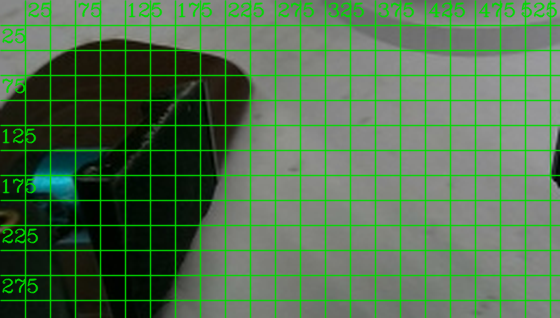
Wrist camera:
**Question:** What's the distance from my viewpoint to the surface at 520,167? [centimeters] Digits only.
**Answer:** 15.4

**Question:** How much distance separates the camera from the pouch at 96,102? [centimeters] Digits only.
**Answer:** 20.0

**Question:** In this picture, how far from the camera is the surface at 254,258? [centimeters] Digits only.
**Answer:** 16.0

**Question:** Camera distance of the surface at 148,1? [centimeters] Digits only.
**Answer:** 26.1

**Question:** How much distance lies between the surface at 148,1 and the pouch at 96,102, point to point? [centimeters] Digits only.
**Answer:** 8.7

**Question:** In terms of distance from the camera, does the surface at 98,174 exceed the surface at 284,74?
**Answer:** No.

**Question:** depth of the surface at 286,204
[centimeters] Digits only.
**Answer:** 16.9

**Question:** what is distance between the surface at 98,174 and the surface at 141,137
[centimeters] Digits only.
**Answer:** 1.3

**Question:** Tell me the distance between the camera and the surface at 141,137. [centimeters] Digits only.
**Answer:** 8.8

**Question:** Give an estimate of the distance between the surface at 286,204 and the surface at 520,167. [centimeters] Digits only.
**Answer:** 8.3

